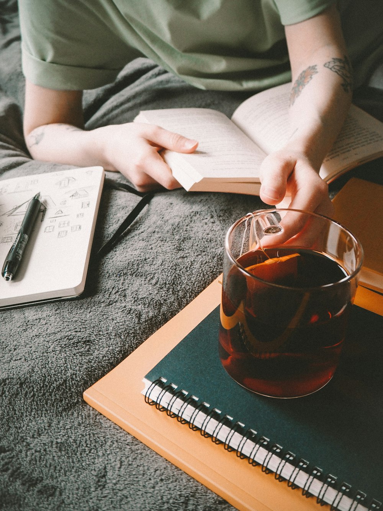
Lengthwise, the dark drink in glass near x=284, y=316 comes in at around 11.3 cm.
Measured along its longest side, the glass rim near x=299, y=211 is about 8.5 cm.
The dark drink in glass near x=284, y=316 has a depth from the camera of 32.1 cm.
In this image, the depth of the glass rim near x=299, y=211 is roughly 35.4 cm.
